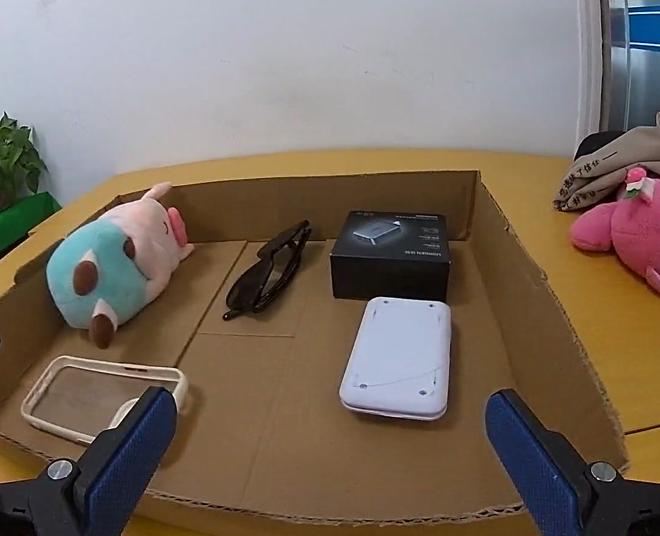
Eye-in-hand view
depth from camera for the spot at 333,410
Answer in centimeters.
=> 22.9 centimeters
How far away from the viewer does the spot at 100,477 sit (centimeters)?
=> 6.0 centimeters
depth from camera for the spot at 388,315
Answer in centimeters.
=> 26.8 centimeters
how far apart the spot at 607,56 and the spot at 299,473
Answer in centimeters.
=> 106.4 centimeters
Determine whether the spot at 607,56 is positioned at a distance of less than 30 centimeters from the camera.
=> No
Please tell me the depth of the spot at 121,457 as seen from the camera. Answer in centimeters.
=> 6.9 centimeters
